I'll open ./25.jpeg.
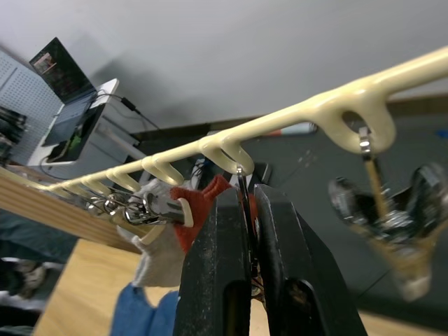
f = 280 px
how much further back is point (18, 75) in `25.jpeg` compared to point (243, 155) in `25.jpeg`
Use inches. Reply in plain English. From the viewpoint, point (18, 75) in `25.jpeg` is farther than point (243, 155) in `25.jpeg` by approximately 48.4 inches.
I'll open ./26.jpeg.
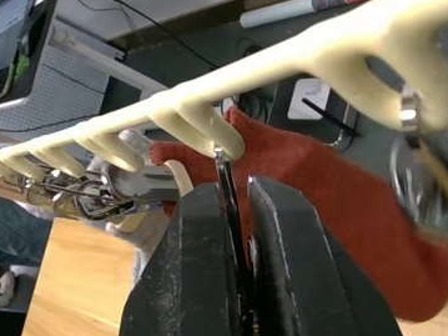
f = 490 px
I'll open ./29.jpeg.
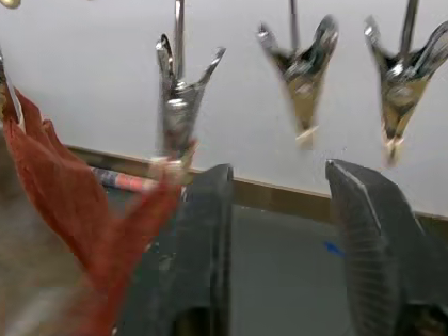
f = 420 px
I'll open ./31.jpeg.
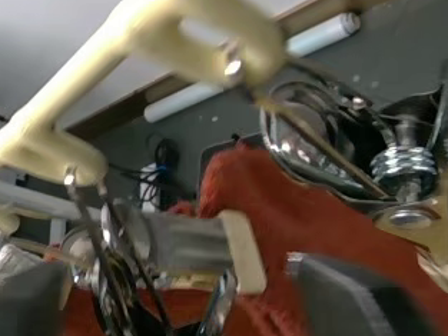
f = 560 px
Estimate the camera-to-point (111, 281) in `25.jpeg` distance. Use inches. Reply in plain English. Along the camera's viewing axis, point (111, 281) in `25.jpeg` is 18.7 inches out.
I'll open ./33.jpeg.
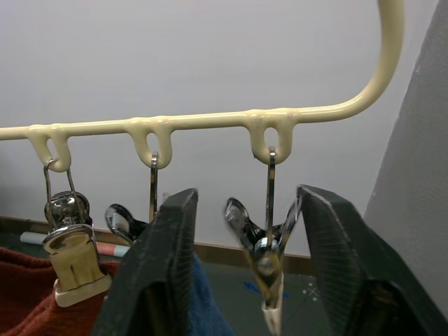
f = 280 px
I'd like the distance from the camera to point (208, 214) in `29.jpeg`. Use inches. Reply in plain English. The camera is separated from point (208, 214) in `29.jpeg` by 3.0 inches.
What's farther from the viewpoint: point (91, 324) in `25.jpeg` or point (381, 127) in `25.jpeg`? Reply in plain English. Of point (91, 324) in `25.jpeg` and point (381, 127) in `25.jpeg`, the more distant from the viewpoint is point (91, 324) in `25.jpeg`.
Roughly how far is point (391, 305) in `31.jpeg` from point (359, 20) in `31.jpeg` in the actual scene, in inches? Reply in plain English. The vector from point (391, 305) in `31.jpeg` to point (359, 20) in `31.jpeg` has a length of 46.5 inches.
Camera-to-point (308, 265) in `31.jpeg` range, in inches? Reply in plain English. Point (308, 265) in `31.jpeg` appears at a camera distance of 4.0 inches.
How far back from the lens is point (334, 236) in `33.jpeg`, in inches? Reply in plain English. Point (334, 236) in `33.jpeg` sits 2.8 inches from the camera.
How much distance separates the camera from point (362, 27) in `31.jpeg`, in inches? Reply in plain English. Point (362, 27) in `31.jpeg` appears at a camera distance of 46.8 inches.
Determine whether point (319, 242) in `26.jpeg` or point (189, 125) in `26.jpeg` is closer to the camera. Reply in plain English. Comparing point (319, 242) in `26.jpeg` with point (189, 125) in `26.jpeg`, the nearer to the camera is point (319, 242) in `26.jpeg`.
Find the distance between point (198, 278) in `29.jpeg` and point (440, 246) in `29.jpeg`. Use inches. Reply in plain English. Point (198, 278) in `29.jpeg` and point (440, 246) in `29.jpeg` sit about 1.6 inches from each other.
